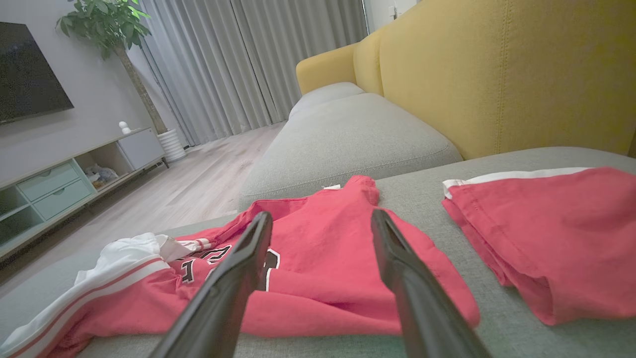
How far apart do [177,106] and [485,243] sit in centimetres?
425.5

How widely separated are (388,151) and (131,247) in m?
0.498

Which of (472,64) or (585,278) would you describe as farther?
(472,64)

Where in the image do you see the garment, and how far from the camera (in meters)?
(308, 233), 0.264 meters

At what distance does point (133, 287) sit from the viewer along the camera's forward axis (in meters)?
0.238

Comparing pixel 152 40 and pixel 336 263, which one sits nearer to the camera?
pixel 336 263

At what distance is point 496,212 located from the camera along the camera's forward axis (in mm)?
204

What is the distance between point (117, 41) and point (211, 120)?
4.407 ft

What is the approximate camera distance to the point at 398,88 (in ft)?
3.499

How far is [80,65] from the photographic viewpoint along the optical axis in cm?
235.5

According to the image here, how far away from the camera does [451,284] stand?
16.2 centimetres

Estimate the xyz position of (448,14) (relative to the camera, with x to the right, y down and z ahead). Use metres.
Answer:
(0.292, -0.414, 0.532)

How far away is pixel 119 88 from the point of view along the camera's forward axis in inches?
109.29

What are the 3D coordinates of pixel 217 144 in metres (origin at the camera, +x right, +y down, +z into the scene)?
(-1.356, -0.737, 3.309)

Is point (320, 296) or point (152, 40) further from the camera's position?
point (152, 40)

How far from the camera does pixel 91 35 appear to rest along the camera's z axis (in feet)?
7.764

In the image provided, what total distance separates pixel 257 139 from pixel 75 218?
1.826 m

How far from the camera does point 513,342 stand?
0.146m
